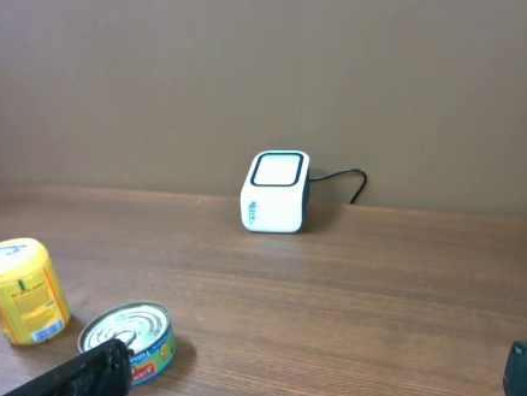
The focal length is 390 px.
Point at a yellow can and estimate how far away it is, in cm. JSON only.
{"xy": [12, 270], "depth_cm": 33.6}
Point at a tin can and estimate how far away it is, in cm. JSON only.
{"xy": [135, 324], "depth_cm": 34.0}
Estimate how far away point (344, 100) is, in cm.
59.6
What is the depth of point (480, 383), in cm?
30.9
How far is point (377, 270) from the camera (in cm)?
46.4
